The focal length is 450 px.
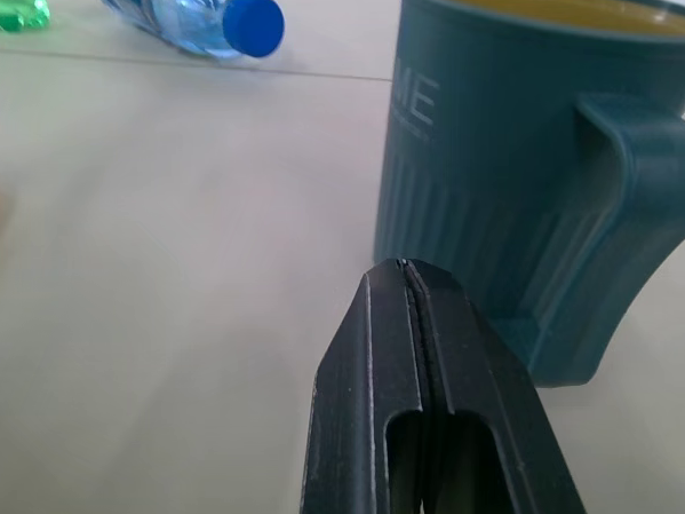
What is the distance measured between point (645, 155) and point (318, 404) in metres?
0.076

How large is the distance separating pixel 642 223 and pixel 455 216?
0.148 feet

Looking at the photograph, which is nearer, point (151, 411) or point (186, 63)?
point (151, 411)

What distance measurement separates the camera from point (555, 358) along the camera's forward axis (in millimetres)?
115

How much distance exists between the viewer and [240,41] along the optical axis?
0.977 ft

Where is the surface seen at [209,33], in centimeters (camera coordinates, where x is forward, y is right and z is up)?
(30.3, -9.0, 15.2)

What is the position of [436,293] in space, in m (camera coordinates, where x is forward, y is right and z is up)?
(0.074, 0.015, -0.006)

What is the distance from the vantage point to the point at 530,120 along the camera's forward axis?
0.329ft

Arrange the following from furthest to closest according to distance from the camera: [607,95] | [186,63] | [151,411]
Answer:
[186,63], [151,411], [607,95]

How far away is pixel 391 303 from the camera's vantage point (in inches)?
2.86

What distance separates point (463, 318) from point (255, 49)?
29.1 cm

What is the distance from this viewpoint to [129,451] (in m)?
0.122

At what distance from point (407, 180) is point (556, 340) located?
58 millimetres

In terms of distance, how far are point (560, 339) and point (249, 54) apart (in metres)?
0.279

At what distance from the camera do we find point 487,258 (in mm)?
124

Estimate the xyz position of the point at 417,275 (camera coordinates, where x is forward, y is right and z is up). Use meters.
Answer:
(0.079, 0.013, -0.003)

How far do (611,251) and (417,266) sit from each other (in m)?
0.044

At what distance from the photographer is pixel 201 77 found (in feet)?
1.092

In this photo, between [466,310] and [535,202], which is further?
[535,202]

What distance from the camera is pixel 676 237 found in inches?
3.60

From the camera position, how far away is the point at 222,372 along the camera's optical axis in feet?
0.462

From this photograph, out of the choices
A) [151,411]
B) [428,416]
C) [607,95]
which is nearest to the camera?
[428,416]

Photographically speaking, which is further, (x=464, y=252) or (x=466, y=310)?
(x=464, y=252)
